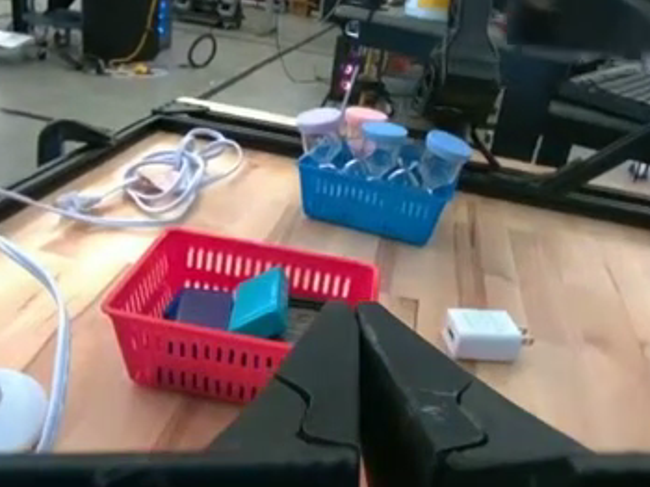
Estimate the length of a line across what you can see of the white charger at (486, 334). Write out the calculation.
Actual size: about 3.5 cm
Opposite edges: (486, 358), (488, 310)
Size in the image = sqrt((488 - 486)^2 + (358 - 310)^2) = 48 px
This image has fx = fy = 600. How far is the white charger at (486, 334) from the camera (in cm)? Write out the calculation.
Distance from the camera = focal length * actual size / size in the image = 600 * 3.5 / 48 = 43.8 cm
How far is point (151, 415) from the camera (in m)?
0.340
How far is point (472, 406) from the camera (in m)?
0.068
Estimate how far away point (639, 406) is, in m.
0.404
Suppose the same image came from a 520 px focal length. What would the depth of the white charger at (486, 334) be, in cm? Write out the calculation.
Distance from the camera = focal length * actual size / size in the image = 520 * 3.5 / 48 = 37.9 cm
